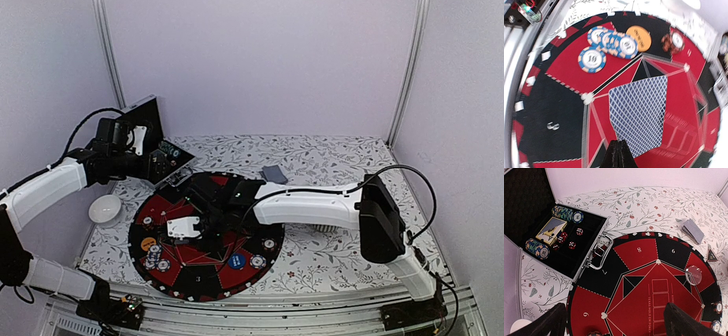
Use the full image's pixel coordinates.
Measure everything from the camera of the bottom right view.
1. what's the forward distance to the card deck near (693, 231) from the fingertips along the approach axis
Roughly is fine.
11 inches
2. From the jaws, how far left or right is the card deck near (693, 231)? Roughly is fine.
right 11 inches
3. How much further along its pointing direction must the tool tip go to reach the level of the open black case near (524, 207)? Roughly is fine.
8 inches
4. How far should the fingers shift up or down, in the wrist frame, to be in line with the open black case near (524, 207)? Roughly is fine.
up 3 inches
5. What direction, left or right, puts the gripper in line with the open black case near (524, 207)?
left
